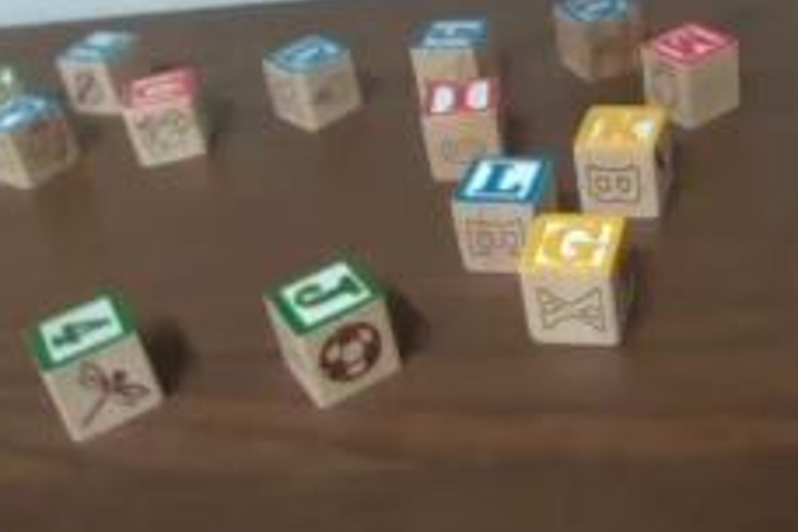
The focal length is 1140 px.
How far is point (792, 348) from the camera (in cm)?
35.0
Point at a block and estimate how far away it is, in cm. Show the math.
Position in the image: (327, 306)
Opposite edges: (307, 274), (363, 386)
Apparent span = √((363 - 307)² + (386 - 274)²) = 125 px
Physical span ≈ 4.0 cm
Distance = focal length · physical span / apparent span = 1140 · 4.0 / 125 = 36.5 cm
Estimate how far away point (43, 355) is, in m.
0.350
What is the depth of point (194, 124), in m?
0.496
